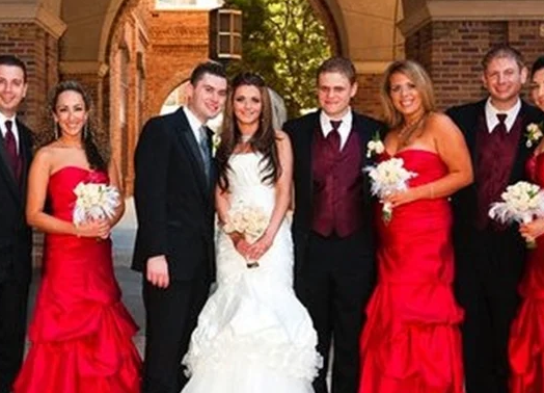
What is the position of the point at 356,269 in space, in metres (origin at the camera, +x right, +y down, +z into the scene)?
(0.47, 0.41, 5.13)

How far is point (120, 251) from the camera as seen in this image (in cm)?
1576

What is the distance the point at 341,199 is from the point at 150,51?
34.9 metres

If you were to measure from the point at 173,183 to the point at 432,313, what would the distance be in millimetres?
1561

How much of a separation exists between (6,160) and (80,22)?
15.1m

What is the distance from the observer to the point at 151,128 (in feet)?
16.3

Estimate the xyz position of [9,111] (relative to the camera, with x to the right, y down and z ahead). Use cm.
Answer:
(-143, -46, 493)

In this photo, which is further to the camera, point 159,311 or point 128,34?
point 128,34

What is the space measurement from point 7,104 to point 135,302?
5517mm

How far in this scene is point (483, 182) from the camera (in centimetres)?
524

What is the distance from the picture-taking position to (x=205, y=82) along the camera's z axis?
15.9ft

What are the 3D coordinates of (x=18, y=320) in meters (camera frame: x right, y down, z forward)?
(-1.43, 0.70, 5.09)

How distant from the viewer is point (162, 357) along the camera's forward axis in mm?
5020

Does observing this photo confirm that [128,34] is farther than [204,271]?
Yes

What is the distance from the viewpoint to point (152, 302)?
506cm

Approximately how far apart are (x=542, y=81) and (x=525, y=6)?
745 centimetres

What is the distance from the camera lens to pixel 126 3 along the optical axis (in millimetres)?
21541

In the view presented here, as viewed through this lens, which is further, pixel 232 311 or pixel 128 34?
pixel 128 34

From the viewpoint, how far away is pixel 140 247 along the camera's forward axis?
5.00m

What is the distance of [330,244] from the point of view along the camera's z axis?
5120mm

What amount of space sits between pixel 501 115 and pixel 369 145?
0.82 meters
